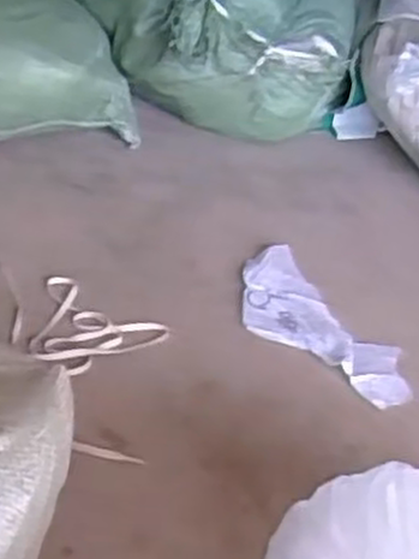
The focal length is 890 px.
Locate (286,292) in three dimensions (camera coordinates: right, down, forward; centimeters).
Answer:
(10.0, 1.7, 115.8)

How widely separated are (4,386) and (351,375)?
0.472 metres

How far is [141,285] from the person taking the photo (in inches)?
44.84

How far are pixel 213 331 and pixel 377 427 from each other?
0.233 metres

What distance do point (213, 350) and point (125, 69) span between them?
0.607 meters

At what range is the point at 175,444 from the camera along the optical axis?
0.932 meters

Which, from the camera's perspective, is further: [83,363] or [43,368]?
[83,363]

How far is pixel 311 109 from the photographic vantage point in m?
1.504

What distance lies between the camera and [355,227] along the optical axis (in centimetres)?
133.1

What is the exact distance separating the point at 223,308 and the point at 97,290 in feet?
0.521

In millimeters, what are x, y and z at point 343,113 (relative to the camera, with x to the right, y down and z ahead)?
(242, -298, 1580)

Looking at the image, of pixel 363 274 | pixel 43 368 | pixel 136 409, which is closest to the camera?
pixel 43 368

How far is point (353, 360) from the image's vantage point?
1.061m

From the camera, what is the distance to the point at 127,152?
1.454 m

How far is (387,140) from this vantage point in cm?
156.8

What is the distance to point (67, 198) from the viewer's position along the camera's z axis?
131.2 cm

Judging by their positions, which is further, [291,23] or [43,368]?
[291,23]

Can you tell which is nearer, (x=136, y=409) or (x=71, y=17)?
(x=136, y=409)

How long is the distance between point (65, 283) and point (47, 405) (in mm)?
462

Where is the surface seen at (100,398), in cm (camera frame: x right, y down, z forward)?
(-11.6, 12.6, 97.2)

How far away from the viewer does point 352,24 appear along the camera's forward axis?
1.533 m

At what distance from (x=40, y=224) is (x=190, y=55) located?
33.1 centimetres

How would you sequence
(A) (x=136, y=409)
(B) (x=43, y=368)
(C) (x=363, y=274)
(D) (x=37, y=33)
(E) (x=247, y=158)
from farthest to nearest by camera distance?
1. (E) (x=247, y=158)
2. (D) (x=37, y=33)
3. (C) (x=363, y=274)
4. (A) (x=136, y=409)
5. (B) (x=43, y=368)
